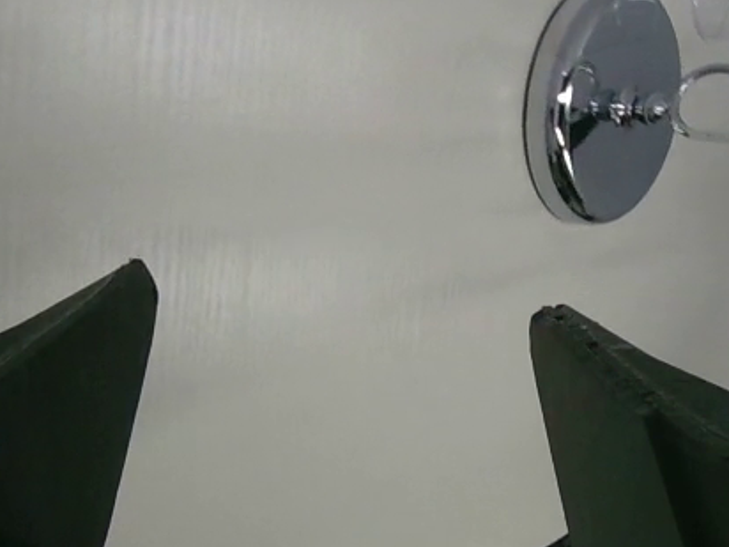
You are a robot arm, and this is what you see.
Question: Say the depth of the spot at pixel (75, 282). Answer in metres. Return JSON.
Answer: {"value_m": 0.234}

Question: In the actual world, the spot at pixel (636, 510) is how far from the spot at pixel (269, 438)? Answer in metres. Return JSON.
Answer: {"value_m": 0.231}

Question: Okay, the spot at pixel (625, 20) versus the spot at pixel (636, 510): which one's closer to the camera? Return JSON.
Answer: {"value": "spot at pixel (636, 510)"}

